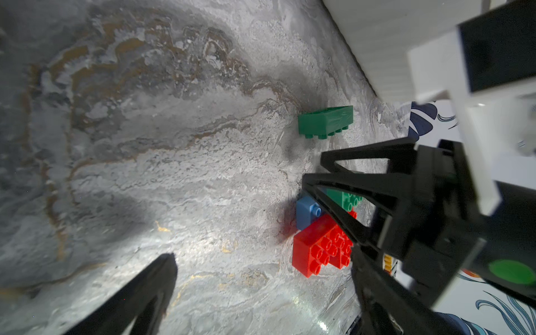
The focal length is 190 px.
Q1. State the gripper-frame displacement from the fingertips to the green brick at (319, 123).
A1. 5.5 cm to the right, 3.4 cm up, 11.7 cm forward.

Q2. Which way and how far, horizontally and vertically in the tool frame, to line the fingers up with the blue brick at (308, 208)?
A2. 4.7 cm to the right, 4.6 cm down.

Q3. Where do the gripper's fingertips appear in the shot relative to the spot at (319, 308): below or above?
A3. Above.

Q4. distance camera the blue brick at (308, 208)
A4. ~19.9 cm.

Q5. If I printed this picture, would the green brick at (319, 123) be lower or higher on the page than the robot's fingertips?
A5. Higher.

